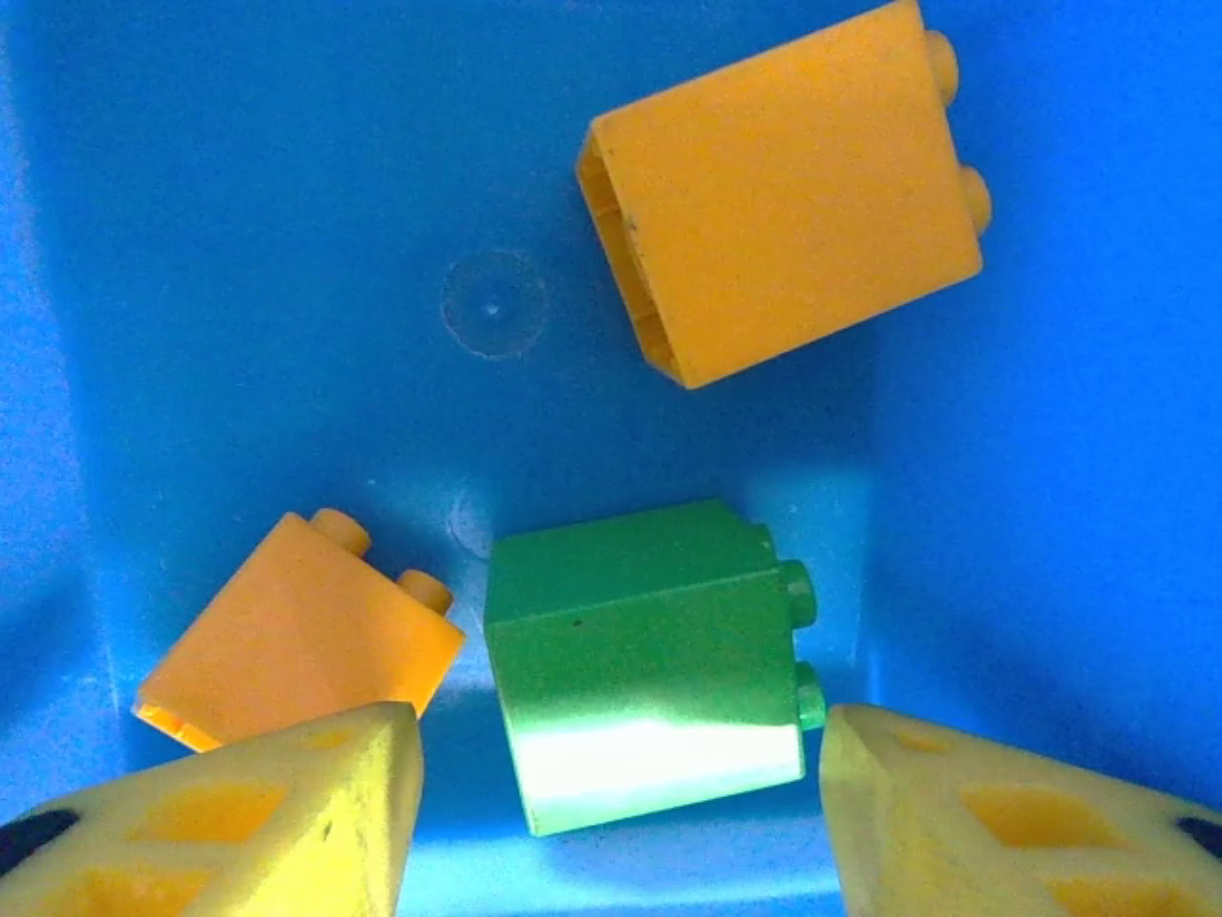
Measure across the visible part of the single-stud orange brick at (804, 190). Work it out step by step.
True size ≈ 4.7 cm
Endpoints: (611, 266), (949, 134)
Size in pixels = √((949 − 611)² + (266 − 134)²) = 363 px
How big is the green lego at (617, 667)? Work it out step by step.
True size ≈ 3.8 cm
Endpoints: (499, 691), (791, 633)
Size in pixels = √((791 − 499)² + (691 − 633)²) = 298 px
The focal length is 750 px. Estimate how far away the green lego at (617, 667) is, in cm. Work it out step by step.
Distance from the camera = focal length × true size ÷ size in pixels = 750 × 3.8 ÷ 298 = 9.6 cm
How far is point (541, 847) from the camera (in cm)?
13.7
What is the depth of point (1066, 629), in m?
0.085
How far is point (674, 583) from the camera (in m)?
0.095
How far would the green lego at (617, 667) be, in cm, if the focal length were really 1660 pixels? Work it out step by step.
Distance from the camera = focal length × true size ÷ size in pixels = 1660 × 3.8 ÷ 298 = 21.2 cm
